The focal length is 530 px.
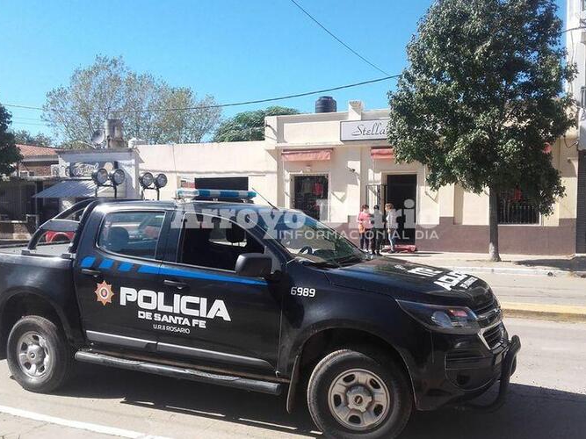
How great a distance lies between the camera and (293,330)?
3.80 m

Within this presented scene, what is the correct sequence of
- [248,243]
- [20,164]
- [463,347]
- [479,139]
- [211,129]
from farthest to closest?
[211,129]
[20,164]
[479,139]
[248,243]
[463,347]

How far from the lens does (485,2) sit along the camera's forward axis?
44.9 ft

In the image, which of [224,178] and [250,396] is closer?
[250,396]

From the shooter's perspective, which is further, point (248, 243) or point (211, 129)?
point (211, 129)

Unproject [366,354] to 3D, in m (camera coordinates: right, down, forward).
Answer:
(0.51, 0.93, 3.66)

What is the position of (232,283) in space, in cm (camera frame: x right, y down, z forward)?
(-46, 48, 403)

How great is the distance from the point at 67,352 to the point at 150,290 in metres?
1.18

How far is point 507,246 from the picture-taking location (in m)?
17.3

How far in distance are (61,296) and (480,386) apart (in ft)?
11.5

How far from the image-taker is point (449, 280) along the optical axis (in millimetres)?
4044

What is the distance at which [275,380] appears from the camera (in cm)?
395

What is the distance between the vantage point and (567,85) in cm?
1627

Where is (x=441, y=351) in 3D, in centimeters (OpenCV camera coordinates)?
(98, 87, 348)

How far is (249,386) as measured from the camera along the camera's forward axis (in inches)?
155

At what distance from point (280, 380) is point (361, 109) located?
16.0 m

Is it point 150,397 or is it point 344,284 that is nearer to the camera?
point 344,284

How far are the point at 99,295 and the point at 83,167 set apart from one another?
2185 cm

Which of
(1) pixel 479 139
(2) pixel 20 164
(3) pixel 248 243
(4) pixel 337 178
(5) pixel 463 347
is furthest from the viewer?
(2) pixel 20 164

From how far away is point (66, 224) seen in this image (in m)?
5.82

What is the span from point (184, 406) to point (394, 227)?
45.7 ft

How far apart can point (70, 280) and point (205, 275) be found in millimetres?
1355

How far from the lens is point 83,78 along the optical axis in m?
35.7
